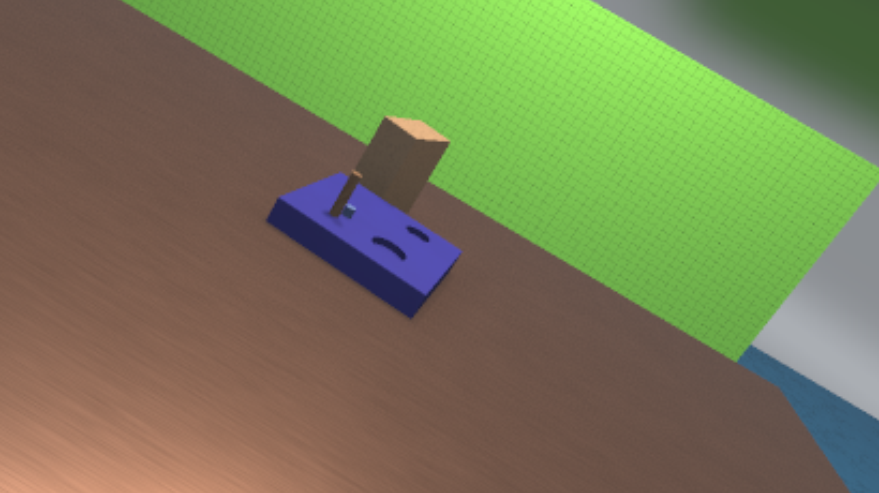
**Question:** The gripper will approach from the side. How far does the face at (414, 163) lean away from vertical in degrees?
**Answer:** Around 1 degree.

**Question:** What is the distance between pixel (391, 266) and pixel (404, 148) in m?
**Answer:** Around 0.183 metres.

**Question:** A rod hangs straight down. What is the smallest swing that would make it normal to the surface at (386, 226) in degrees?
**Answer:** Around 0 degrees.

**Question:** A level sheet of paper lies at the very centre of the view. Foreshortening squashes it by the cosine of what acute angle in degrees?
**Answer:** Around 72 degrees.

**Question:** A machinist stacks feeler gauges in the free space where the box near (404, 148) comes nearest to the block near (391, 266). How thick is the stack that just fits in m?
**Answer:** Around 0.009 metres.

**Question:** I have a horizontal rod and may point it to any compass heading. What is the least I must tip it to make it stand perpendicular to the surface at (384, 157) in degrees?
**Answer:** Around 0 degrees.

